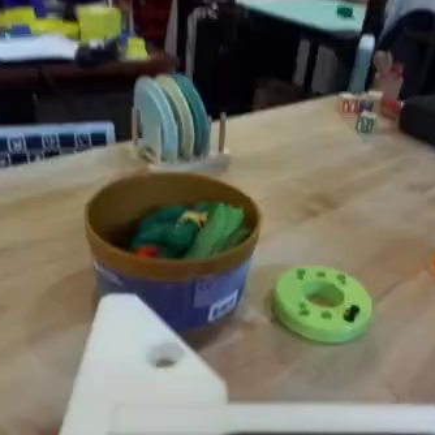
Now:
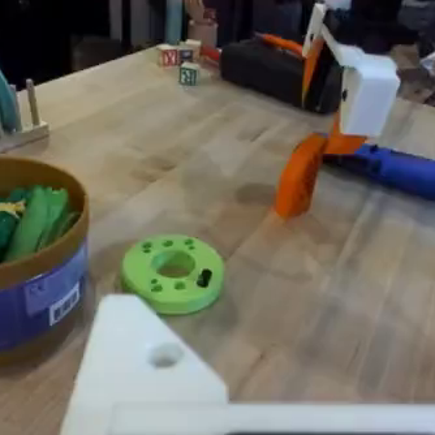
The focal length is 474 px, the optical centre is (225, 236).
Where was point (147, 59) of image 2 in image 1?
[328, 105]
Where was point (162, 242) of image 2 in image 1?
[315, 272]
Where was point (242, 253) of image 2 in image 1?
[394, 298]
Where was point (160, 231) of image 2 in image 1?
[316, 261]
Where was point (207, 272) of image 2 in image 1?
[355, 309]
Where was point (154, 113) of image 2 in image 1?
[326, 155]
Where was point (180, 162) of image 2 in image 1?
[345, 202]
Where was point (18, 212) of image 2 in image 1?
[201, 221]
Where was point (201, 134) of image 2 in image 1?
[368, 180]
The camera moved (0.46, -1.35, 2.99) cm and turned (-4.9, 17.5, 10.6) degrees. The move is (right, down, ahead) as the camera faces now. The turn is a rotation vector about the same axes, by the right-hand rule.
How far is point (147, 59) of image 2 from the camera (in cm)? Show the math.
Same point in image 1: (328, 105)
Lens distortion: small
Corrected for the turn = (328, 105) rotated by (4.9, -17.5, -10.6) degrees = (153, 58)
Shift in x = 153 − 147 = 6 px, too small to triangulate
Depth ≈ 92.9 cm
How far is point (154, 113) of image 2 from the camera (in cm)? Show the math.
Same point in image 1: (326, 155)
Lens distortion: small
Corrected for the turn = (326, 155) rotated by (4.9, -17.5, -10.6) degrees = (160, 110)
Shift in x = 160 − 154 = 6 px, too small to triangulate
Depth ≈ 71.2 cm
